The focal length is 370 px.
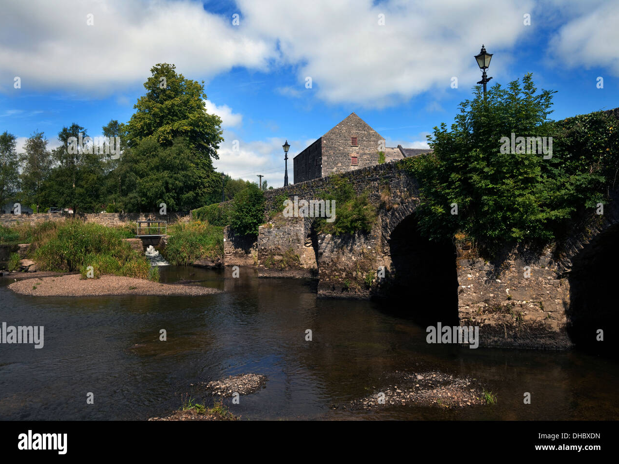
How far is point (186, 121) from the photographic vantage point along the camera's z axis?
129 feet

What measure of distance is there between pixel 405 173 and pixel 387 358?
21.8 ft

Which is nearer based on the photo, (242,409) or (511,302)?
(242,409)

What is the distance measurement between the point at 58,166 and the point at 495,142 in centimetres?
4596

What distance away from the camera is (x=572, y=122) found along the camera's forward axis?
27.8 feet

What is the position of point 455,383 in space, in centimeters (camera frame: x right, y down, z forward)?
(288, 299, 732)

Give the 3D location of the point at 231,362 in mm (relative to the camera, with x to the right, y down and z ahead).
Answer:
(-1784, 3002, 8514)

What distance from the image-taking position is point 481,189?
29.6 ft

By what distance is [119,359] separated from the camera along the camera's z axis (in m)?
8.63

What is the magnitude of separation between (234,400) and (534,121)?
896 cm

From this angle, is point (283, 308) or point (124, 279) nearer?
point (283, 308)

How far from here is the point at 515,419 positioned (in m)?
5.98

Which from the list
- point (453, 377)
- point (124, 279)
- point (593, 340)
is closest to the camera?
point (453, 377)

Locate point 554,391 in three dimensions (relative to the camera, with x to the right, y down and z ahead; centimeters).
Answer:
(458, 299, 694)

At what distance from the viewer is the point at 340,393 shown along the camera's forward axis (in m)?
6.98

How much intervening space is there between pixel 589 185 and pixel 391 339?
591cm

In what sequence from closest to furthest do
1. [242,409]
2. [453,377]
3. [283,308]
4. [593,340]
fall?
[242,409]
[453,377]
[593,340]
[283,308]

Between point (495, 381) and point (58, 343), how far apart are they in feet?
34.6

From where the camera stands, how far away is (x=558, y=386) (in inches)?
282

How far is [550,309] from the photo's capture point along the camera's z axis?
8583mm

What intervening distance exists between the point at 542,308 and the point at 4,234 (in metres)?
31.2

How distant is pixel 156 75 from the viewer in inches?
1561

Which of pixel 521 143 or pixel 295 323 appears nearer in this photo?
pixel 521 143
